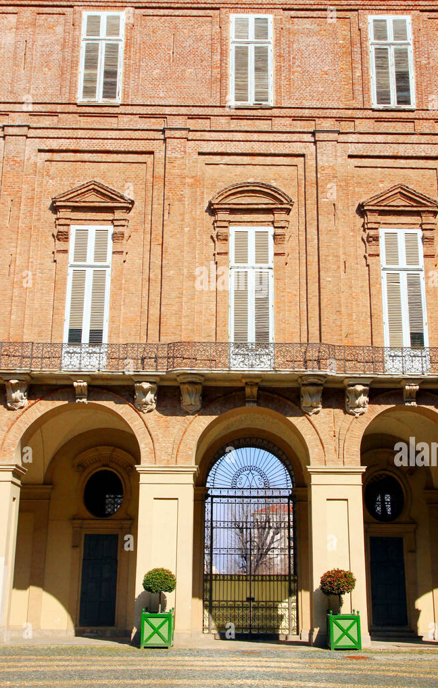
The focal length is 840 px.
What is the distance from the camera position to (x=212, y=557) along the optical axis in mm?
23077

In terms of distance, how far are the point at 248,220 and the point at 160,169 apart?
2732 mm

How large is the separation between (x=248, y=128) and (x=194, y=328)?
584 cm

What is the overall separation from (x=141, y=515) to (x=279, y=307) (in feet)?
20.1

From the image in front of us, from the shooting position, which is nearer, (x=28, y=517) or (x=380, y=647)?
(x=380, y=647)

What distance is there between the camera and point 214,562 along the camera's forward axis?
2314 cm

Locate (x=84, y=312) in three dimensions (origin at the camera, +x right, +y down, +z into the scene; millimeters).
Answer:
(-3408, -788, 21304)

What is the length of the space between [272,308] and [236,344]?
137 cm

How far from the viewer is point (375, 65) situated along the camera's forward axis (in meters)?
23.3

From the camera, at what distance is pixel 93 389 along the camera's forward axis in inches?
801

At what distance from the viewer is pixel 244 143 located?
22.5 metres

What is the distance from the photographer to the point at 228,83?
23.0 meters

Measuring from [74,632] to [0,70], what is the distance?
1542 cm

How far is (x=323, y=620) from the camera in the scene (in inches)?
752

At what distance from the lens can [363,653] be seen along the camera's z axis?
18.1 meters

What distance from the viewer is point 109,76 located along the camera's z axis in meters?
23.1

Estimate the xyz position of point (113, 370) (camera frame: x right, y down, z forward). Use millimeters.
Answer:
(-2514, 628, 20205)

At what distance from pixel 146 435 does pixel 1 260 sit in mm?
5955

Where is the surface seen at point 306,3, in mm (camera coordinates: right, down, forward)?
(2487, -9664, 23528)
